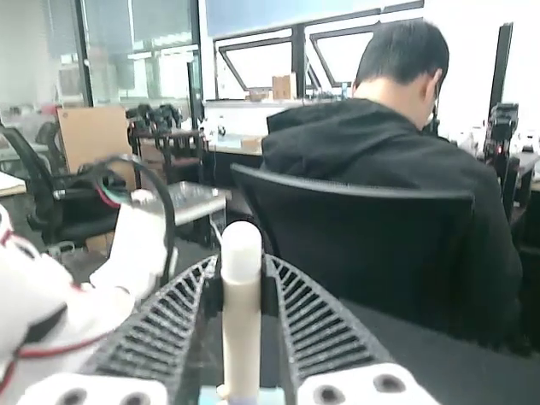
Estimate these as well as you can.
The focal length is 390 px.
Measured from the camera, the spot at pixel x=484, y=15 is 1.8m away.
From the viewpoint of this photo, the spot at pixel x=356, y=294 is 0.7m away.
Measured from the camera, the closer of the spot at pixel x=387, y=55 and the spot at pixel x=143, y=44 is the spot at pixel x=387, y=55.
